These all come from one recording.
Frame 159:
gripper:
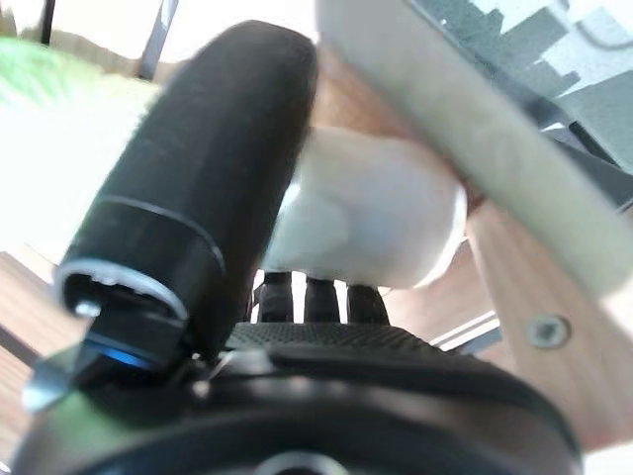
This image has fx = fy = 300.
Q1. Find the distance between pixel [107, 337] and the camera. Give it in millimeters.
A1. 47 mm

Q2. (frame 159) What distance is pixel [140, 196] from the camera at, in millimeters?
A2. 51 mm

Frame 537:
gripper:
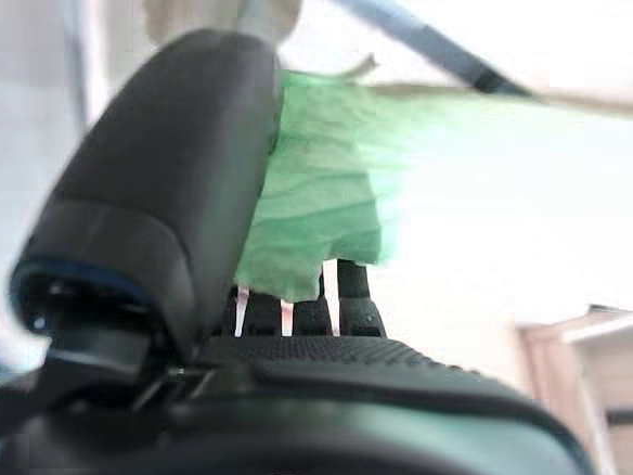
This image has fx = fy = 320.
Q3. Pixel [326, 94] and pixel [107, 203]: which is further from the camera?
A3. pixel [326, 94]

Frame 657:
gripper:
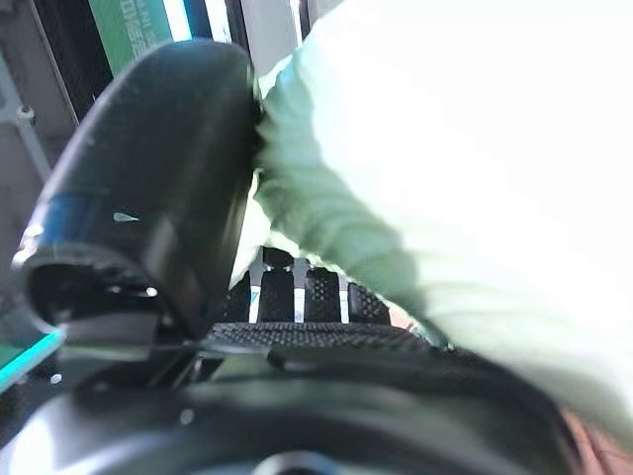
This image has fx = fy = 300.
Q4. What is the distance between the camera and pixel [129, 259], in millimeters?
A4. 47 mm

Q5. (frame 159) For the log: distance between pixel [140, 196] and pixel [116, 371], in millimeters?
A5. 28 mm

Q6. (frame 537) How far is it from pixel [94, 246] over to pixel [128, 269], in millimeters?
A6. 6 mm

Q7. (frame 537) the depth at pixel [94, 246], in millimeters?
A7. 46 mm

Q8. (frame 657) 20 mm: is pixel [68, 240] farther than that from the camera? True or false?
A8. true

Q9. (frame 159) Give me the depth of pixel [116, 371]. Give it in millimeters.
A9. 47 mm

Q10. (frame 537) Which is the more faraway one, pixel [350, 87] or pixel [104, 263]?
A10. pixel [350, 87]

